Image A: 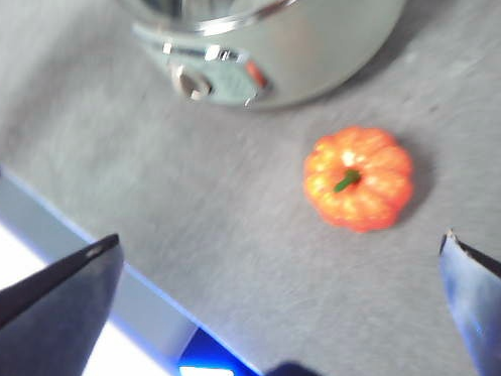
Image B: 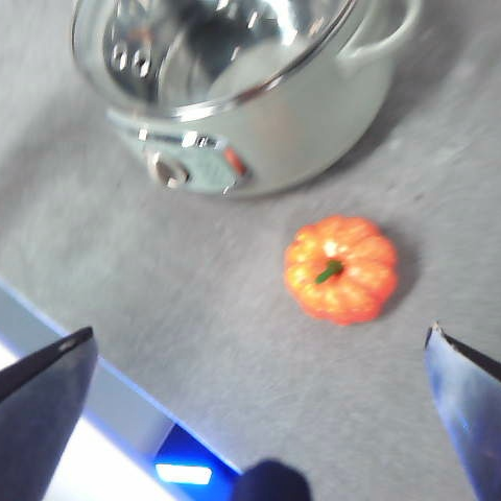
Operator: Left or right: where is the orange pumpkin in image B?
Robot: right
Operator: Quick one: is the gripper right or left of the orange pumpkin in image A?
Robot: left
